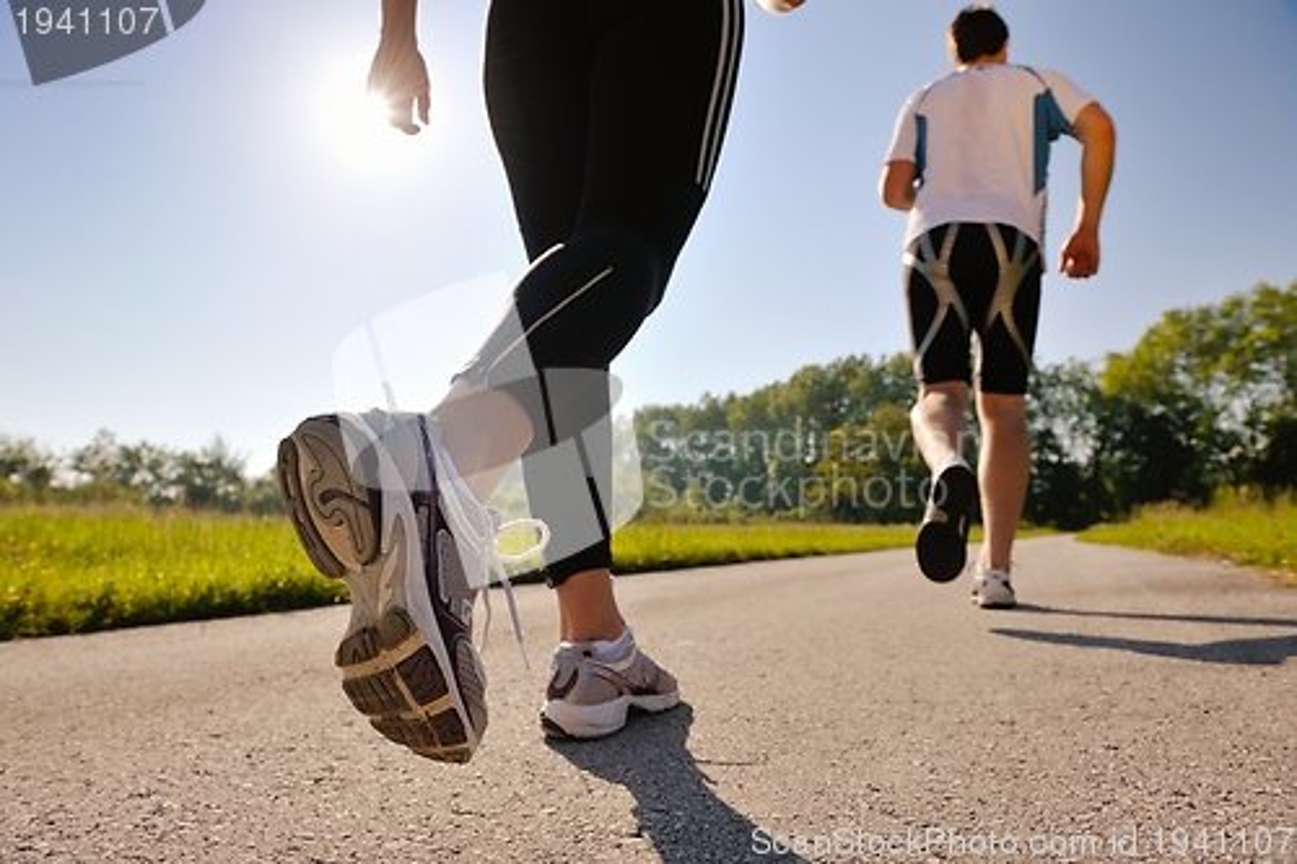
| the white t-shirt width estimate | 0.51 m |
